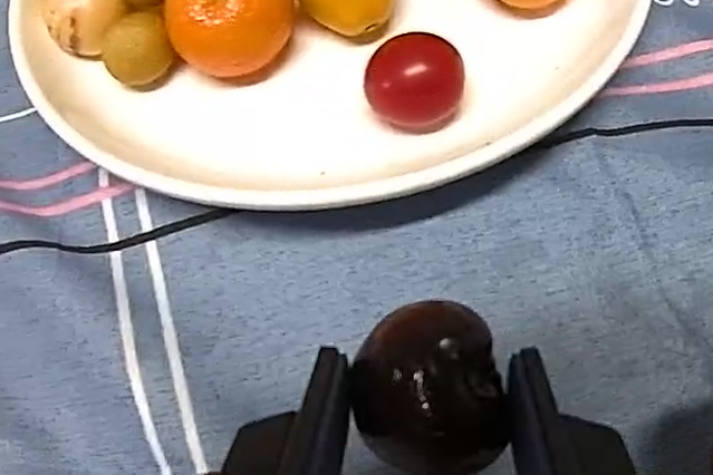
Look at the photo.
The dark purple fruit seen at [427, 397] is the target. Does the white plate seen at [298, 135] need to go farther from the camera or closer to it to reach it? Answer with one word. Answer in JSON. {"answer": "closer"}
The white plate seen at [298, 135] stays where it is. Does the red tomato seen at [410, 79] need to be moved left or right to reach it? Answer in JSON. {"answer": "left"}
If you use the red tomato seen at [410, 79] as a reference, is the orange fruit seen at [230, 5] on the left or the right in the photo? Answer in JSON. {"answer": "left"}
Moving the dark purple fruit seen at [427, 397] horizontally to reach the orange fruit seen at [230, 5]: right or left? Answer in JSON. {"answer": "left"}
